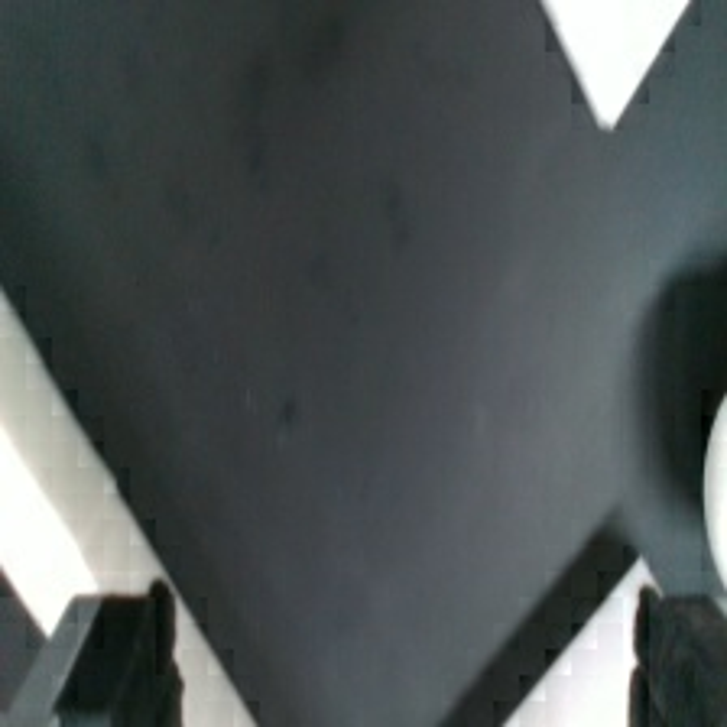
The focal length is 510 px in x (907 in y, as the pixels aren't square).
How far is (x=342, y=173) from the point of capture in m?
0.186

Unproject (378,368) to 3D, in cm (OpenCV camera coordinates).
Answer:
(0.4, 0.2, 19.8)

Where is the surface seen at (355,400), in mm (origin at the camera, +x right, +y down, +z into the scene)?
(-5, 9, 200)

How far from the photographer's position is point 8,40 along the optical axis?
0.175 m

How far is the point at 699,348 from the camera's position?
200 millimetres

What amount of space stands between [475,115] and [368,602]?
117mm

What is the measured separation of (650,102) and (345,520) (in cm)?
14.4

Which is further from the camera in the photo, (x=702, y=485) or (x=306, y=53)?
(x=702, y=485)

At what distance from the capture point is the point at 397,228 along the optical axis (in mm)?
189

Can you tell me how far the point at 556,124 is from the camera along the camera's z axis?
0.607ft

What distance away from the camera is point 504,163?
18.7cm

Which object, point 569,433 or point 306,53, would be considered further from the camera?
point 569,433

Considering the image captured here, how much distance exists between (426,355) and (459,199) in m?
0.035

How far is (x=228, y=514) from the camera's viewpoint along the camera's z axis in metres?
0.206

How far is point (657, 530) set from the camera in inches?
8.36

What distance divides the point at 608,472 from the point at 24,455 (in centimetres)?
21.5

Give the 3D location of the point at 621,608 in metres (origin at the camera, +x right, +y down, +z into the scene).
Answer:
(0.102, 0.057, 0.207)

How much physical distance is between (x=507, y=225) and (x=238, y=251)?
0.100 meters

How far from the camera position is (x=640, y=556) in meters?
0.214

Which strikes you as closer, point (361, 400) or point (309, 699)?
point (361, 400)

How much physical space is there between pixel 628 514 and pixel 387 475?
99 mm
